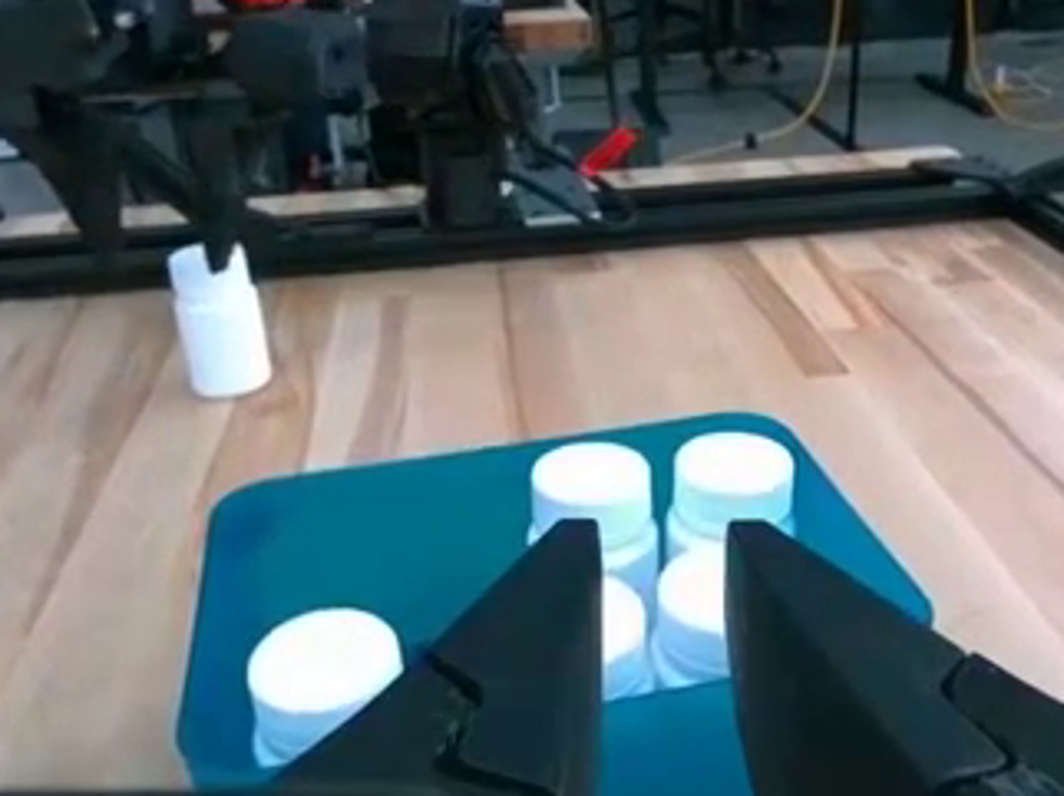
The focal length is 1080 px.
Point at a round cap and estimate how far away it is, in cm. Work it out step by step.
Position in the image: (593, 480)
Edge pixels: (533, 497), (649, 497)
Apparent size = 649 - 533 = 116 px
Physical size: about 3.4 cm
Depth = focal length * physical size / apparent size = 1080 * 3.4 / 116 = 31.7 cm
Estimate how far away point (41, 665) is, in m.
0.367
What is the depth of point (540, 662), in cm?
7.4
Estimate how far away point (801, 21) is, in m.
4.180
